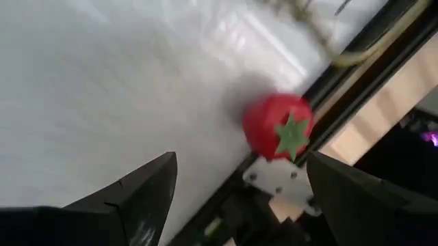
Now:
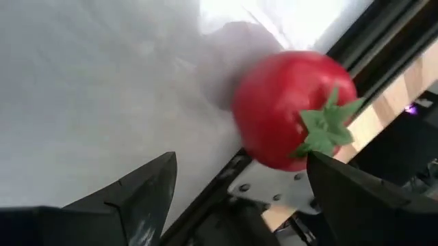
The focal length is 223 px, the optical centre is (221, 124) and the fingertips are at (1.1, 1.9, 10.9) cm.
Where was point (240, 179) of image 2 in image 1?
[250, 170]
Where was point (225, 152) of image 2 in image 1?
[239, 152]
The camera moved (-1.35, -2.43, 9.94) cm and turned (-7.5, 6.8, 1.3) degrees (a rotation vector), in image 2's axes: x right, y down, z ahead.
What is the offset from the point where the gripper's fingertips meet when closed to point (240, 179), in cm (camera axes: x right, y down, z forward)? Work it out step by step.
In image 1: (250, 170)
Lens distortion: small
Corrected for the turn = (250, 170) rotated by (7.5, -6.8, -1.3) degrees = (224, 140)
Parallax in y = 140 - 179 = -39 px
Pixels from centre = 140 - 124 = 16 px
Depth = (focal length * move down - pixels from centre * move ahead) / parallax = (223 * (-2.43) - 16 * 9.94) / (-39) = (-541.89 - 159.04) / (-39) = -700.93 / (-39) = 18.0 cm
Right of the camera = (x - centre x) * depth / focal length = (240 - 221) * 18.0 / 223 = 1.5 cm
Down from the camera = (y - centre y) * depth / focal length = (179 - 124) * 18.0 / 223 = 4.4 cm
Offset = (right, down, depth) - fingertips = (1.5, 4.4, 18.0) - (1.1, 1.9, 10.9) = (0.4, 2.5, 7.1) cm
Is that point where the fingertips would close? no
